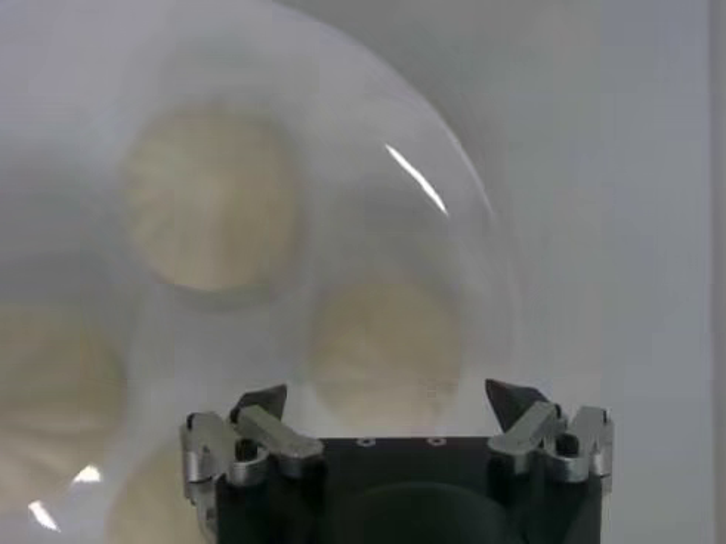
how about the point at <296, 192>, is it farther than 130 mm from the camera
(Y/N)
Y

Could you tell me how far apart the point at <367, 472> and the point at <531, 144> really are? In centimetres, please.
Roughly 22.7 cm in a straight line.

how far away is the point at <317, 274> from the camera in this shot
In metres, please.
I'd say 0.246 m.

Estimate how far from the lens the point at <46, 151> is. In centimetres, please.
It's 20.6 cm away.

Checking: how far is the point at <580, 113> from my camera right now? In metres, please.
Estimated at 0.309 m.

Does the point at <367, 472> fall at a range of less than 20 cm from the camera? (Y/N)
Y

